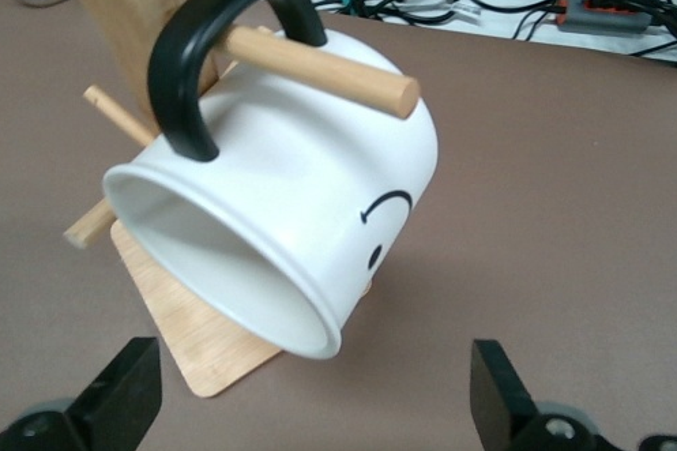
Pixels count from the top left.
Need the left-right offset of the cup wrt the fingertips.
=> 1.1cm to the left
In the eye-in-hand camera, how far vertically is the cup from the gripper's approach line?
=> 5.6cm up
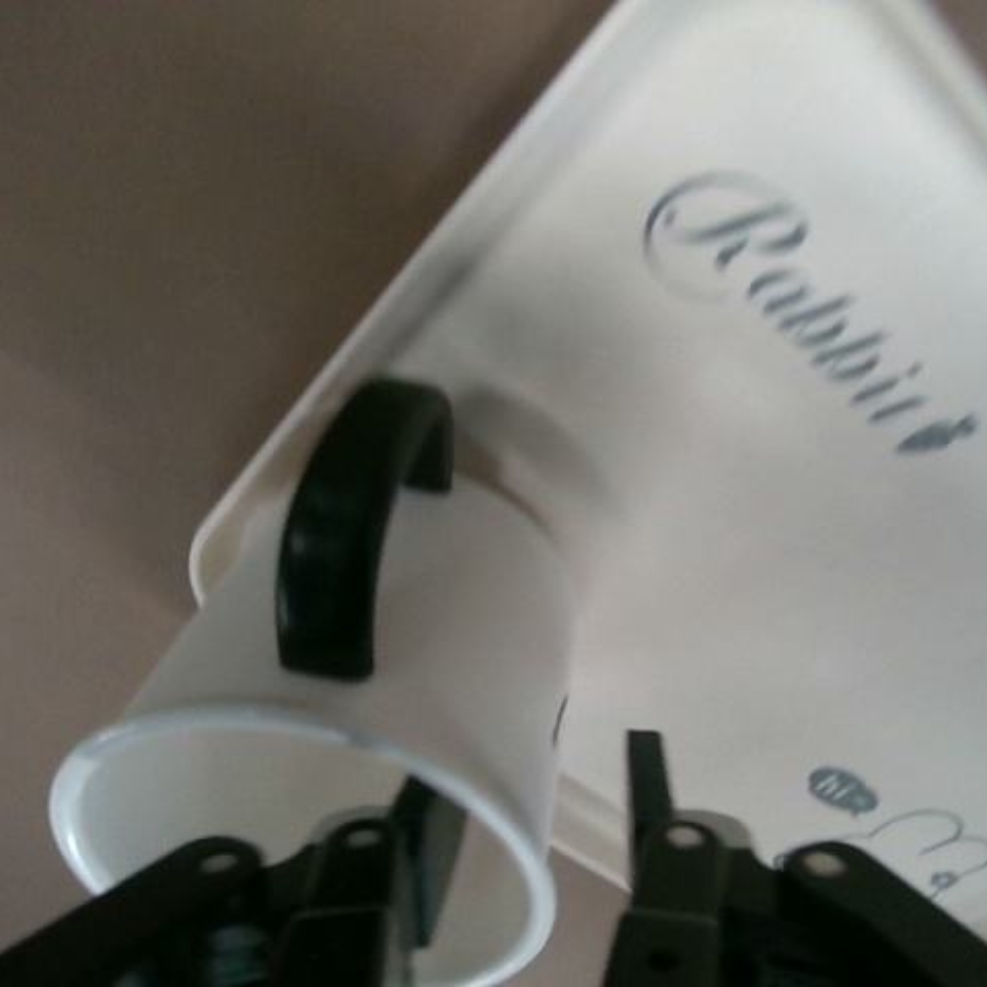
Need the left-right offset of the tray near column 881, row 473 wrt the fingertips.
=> 7.8cm to the right
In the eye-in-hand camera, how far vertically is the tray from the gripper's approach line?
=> 6.7cm up
